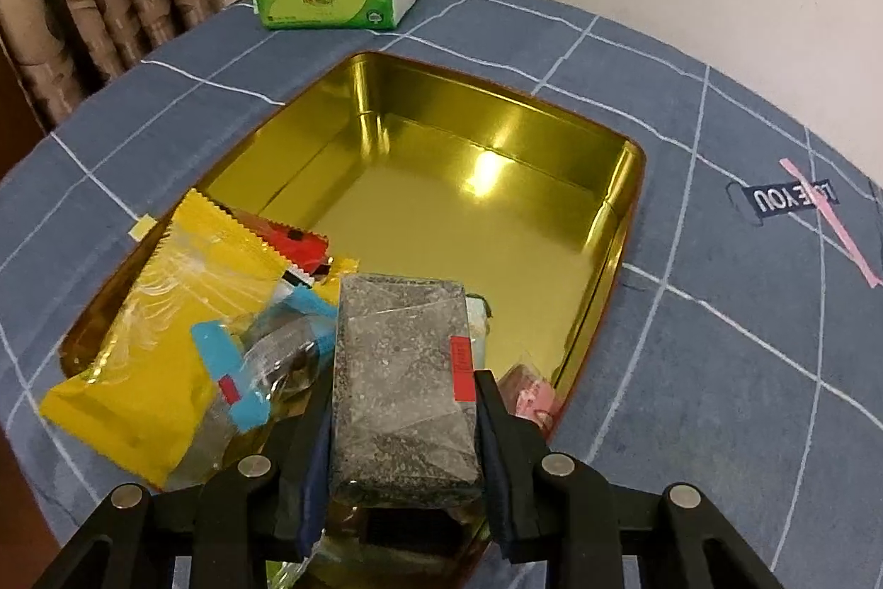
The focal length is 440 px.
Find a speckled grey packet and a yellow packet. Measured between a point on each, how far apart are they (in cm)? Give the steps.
Speckled grey packet: at (401, 431), depth ~ 9.5 cm
Yellow packet: at (137, 405), depth ~ 11.4 cm
Offset in the image plane ~ 8.3 cm
Depth offset = 11.4 - 9.5 = 1.9 cm
Total distance = sqrt(offset in the image plane**2 + depth offset**2) = sqrt(8.3**2 + 1.9**2) = 8.5 cm
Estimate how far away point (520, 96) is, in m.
0.210
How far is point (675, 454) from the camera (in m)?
0.154
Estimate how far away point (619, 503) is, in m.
0.067
